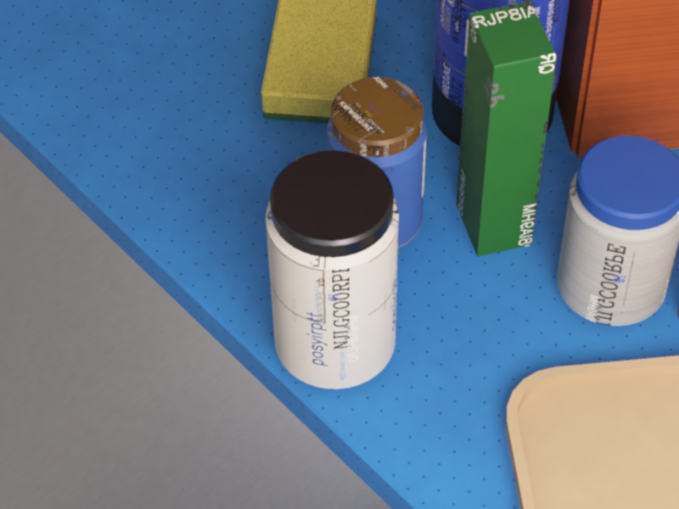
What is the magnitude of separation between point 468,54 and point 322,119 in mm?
190

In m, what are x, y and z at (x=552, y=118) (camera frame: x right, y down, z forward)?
(0.151, -0.097, 1.189)

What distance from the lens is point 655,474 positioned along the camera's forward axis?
40.02 inches

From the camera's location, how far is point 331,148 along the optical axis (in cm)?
106.4

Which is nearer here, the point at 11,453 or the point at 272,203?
the point at 272,203

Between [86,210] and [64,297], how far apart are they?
3.572ft

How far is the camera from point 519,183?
107.1 cm

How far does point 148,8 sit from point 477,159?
0.336 m

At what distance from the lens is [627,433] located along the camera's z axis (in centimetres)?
103.5

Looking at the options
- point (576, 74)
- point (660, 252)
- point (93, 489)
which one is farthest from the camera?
point (93, 489)

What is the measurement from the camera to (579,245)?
3.409 feet

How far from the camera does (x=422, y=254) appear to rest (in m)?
1.125

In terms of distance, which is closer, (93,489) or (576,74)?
(576,74)

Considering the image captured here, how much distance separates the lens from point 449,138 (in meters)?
1.186

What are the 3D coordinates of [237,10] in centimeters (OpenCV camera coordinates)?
(-7.7, -18.5, 126.9)

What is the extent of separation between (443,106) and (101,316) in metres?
1.142

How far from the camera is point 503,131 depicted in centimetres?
102.6
